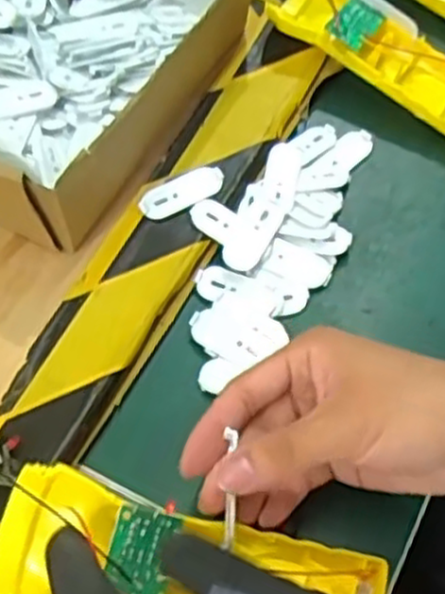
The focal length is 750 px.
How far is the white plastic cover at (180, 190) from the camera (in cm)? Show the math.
Opposite edges: (139, 211), (223, 174)
Physical size: about 5.2 cm
Size in the image = sqrt((223 - 139)^2 + (211 - 174)^2) = 92 px
Distance = focal length * physical size / size in the image = 750 * 5.2 / 92 = 42.4 cm
